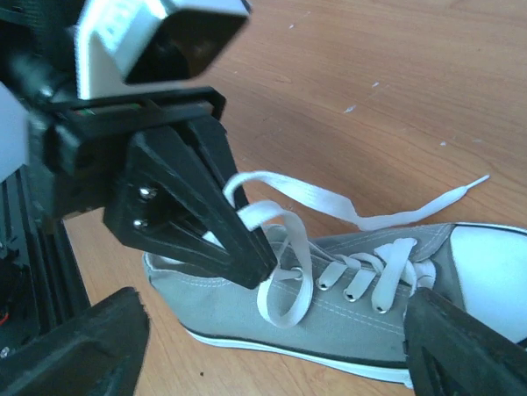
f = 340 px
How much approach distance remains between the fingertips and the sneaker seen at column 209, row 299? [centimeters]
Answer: 10 centimeters
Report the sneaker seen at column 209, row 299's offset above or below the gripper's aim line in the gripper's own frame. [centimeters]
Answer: down by 9 centimeters
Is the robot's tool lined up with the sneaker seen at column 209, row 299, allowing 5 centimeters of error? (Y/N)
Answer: N
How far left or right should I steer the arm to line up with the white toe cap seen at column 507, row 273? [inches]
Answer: right by 5 inches
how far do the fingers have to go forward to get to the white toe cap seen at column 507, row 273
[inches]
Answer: 3 inches
